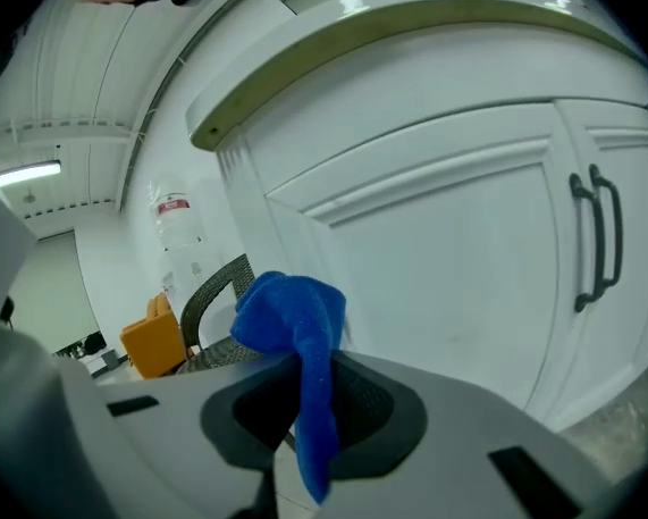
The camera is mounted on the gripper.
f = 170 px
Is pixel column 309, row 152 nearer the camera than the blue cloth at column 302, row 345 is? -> no
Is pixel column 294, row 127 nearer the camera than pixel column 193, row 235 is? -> yes
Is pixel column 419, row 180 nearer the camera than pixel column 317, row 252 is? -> yes
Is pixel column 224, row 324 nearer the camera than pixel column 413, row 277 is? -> no
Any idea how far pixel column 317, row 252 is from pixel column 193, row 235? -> 104.8 cm
